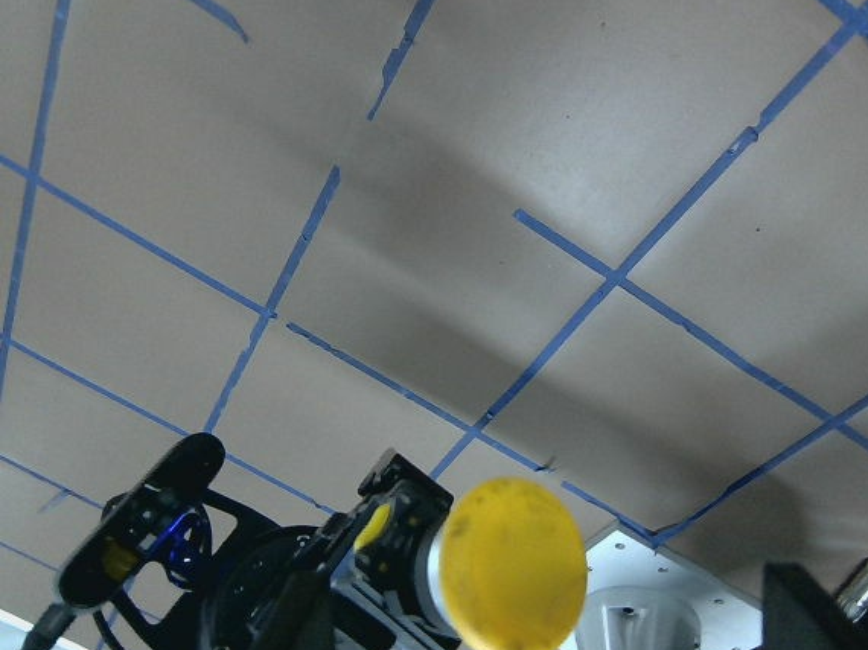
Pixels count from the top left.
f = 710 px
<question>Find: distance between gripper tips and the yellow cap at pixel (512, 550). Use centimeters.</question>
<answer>approx. 1.7 cm</answer>
